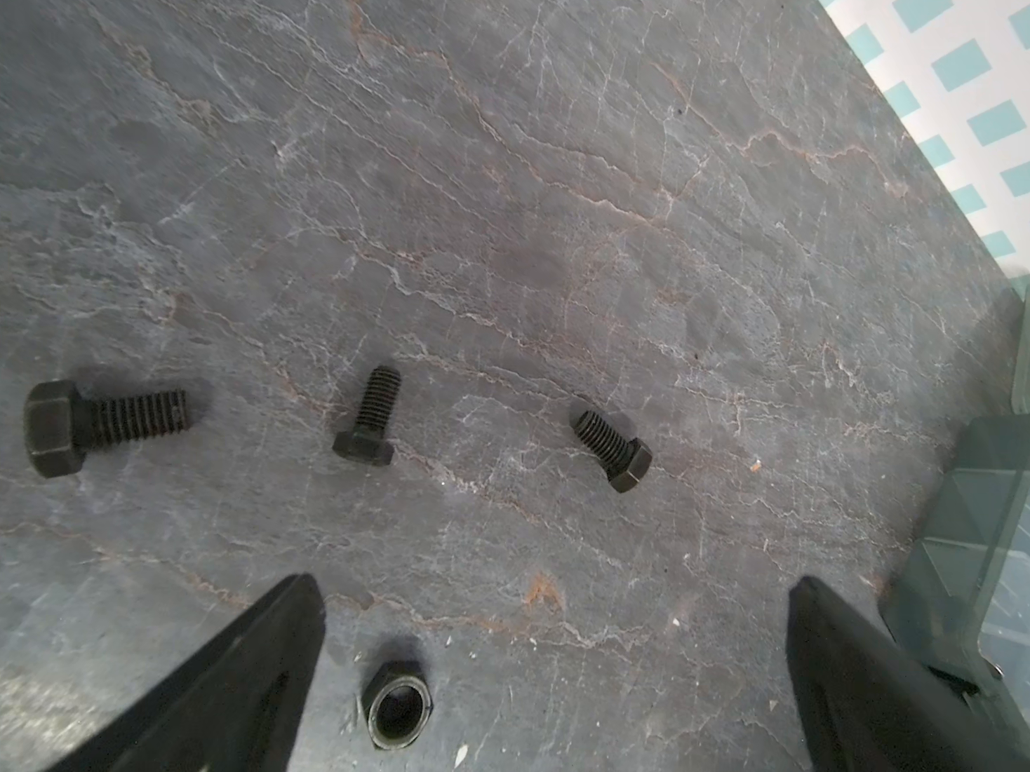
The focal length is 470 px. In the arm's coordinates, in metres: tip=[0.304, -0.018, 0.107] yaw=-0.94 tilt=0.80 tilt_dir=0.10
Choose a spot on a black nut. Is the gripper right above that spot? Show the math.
Black nut: pixel (396, 700)
Where the gripper would land: (424, 528)
Offset right in the picture ≈ -0.008 m
Offset up in the picture ≈ -0.054 m
Picture right, in the arm's axes = (cos(yaw), sin(yaw)) = (cos(-0.94), sin(-0.94)) = (0.590, -0.808)
Picture up, in the arm's axes = (-sin(yaw), cos(yaw)) = (0.808, 0.590)
Move = offset right · picture right + offset up · picture up = -0.008 · (0.590, -0.808) + (-0.054) · (0.808, 0.590) = (-0.048, -0.025) m
Goal = tip + move = (0.304, -0.018) + (-0.048, -0.025) = (0.256, -0.043) m
Length of the move = √((-0.048)² + (-0.025)²) = 0.054 m
Lined up (within 0.02 m)? 0.054 ≥ 0.02, so no
